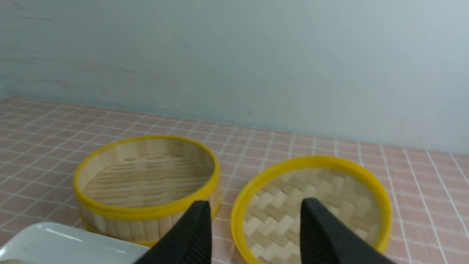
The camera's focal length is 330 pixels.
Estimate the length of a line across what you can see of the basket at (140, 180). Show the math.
Real size ≈ 20.4 cm
Edge pixels: (79, 207), (219, 172)
Size in pixels = √((219 - 79)² + (207 - 172)²) = 144 px
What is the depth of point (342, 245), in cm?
8.3
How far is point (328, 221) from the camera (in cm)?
9.7
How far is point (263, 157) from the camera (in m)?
0.700
